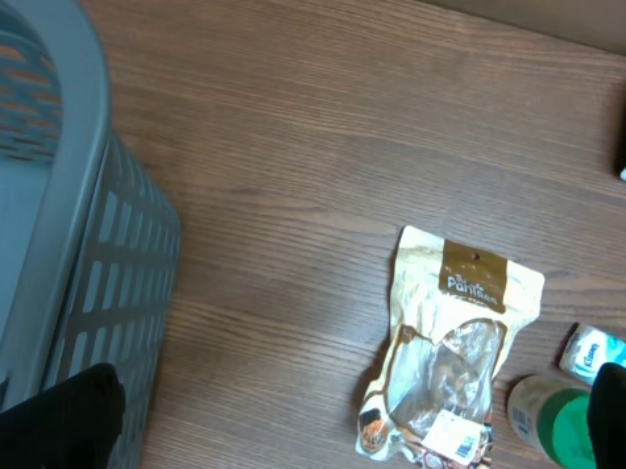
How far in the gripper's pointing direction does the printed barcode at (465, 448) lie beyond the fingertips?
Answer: 19.3 centimeters
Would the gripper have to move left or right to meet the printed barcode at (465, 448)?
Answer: Right
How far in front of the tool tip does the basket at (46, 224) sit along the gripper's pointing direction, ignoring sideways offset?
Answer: 7.0 centimeters
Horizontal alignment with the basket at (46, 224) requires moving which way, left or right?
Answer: Left
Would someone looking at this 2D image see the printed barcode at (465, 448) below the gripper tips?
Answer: Yes
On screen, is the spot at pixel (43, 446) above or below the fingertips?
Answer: Below
